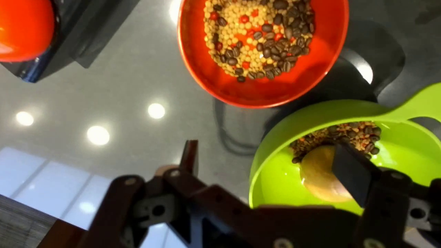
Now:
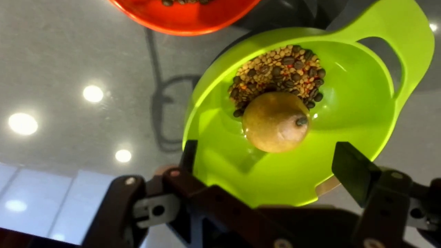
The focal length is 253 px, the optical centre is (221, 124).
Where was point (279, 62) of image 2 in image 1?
hidden
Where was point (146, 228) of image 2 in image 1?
on the gripper
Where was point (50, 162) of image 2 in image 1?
hidden
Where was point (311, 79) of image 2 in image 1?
[367, 135]
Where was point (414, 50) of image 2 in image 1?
out of view
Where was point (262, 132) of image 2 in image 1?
[318, 184]
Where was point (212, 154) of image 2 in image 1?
[272, 198]
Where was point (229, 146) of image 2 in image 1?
[287, 189]
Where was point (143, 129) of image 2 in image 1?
[212, 169]
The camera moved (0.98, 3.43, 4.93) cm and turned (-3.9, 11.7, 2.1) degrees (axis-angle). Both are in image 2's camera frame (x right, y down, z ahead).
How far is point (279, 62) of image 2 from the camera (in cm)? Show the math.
Match in image 1: hidden, so can't triangulate
Depth by eye ~ 24.4 cm
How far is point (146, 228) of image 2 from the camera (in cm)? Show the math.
Match in image 1: it moves with the camera, so can't triangulate
Depth by eye ~ 11.2 cm
